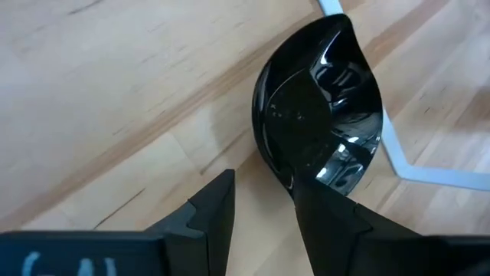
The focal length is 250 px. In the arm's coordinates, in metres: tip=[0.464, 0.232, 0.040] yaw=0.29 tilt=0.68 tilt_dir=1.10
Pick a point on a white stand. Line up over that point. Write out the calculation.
White stand: at (449, 177)
Going straight down, the gripper lands at: (249, 182)
Gap right in the picture ≈ 0.207 m
Gap up in the picture ≈ -0.001 m
Picture right, in the arm's axes = (cos(yaw), sin(yaw)) = (cos(0.29), sin(0.29)) = (0.958, 0.286)
Picture up, in the arm's axes = (-sin(yaw), cos(yaw)) = (-0.286, 0.958)
Move = gap right * picture right + gap up * picture up = 0.207 * (0.958, 0.286) + (-0.001) * (-0.286, 0.958) = (0.199, 0.058) m
Target = tip + move = (0.464, 0.232) + (0.199, 0.058) = (0.663, 0.290) m
Length of the move = sqrt(0.199^2 + 0.058^2) = 0.207 m
Lined up to begin with (within 0.02 m)? 0.207 >= 0.02, so no
